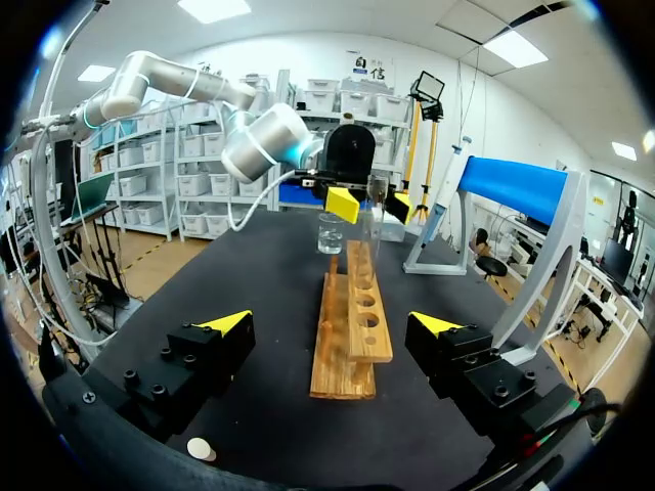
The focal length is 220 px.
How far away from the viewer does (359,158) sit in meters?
0.277

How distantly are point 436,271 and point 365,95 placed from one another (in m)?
1.763

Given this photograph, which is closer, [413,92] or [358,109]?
[413,92]

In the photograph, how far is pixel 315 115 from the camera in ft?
5.374

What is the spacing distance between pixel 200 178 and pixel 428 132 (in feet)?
8.419

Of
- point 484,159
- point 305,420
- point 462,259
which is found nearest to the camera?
point 305,420

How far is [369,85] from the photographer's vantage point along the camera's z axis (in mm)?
1929

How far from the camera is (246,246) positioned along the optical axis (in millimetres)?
508

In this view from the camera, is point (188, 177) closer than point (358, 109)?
No

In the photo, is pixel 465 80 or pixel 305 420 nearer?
pixel 305 420

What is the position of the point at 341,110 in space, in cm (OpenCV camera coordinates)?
(8.3, -115.8, 168.9)

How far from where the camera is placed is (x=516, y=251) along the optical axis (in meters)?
2.042

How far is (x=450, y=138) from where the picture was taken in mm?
2107

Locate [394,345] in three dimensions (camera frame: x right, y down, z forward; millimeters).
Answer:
(85, 143, 260)

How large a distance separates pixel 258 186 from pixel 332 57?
1726 mm

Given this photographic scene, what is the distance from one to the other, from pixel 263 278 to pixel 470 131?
2882mm

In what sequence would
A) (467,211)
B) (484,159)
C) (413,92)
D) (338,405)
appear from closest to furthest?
1. (338,405)
2. (484,159)
3. (467,211)
4. (413,92)

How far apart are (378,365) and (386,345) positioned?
0.311 feet

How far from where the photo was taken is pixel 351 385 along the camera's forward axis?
7.39 inches

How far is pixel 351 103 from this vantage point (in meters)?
1.630

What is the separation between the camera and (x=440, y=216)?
0.365 meters

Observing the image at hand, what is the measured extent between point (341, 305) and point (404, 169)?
177.6 cm

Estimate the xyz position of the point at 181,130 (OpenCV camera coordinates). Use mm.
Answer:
(-1849, -1351, 1922)
